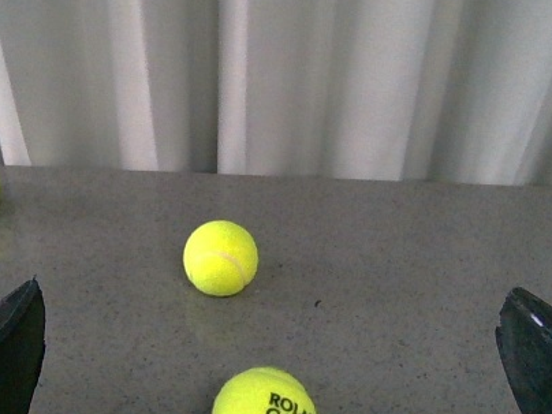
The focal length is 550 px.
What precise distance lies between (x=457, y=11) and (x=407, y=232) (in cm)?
25.8

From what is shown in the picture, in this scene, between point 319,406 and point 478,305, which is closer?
point 319,406

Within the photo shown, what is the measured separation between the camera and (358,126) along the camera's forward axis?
2.252 feet

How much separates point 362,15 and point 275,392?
431mm

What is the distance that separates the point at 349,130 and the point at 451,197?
0.490 ft

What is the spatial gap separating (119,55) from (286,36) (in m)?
0.192

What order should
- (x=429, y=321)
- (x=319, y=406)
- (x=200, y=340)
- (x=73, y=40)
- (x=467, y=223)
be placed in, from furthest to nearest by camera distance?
(x=467, y=223)
(x=73, y=40)
(x=429, y=321)
(x=200, y=340)
(x=319, y=406)

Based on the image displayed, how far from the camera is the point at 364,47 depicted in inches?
24.70

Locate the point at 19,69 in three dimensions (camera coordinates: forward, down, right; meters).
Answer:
(0.591, -0.159, -0.294)

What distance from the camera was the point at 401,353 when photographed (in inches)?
18.45

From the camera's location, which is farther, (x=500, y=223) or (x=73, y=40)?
(x=500, y=223)

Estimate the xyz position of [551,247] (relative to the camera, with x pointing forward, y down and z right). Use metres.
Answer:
(0.616, 0.043, 0.293)

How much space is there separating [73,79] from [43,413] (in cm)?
40.2

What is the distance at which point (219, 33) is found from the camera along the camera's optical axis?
2.018ft

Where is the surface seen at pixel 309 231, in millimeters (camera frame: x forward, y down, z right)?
(609, 26, 36)

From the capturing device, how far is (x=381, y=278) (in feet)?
1.810

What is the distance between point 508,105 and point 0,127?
62.0 cm

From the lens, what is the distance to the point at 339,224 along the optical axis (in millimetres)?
624

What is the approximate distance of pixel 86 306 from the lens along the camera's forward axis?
478 mm

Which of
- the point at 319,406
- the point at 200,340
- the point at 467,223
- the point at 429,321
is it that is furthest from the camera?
the point at 467,223

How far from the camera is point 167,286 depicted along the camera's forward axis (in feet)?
1.674

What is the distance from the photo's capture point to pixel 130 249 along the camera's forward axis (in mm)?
555

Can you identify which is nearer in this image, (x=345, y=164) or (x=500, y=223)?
(x=500, y=223)
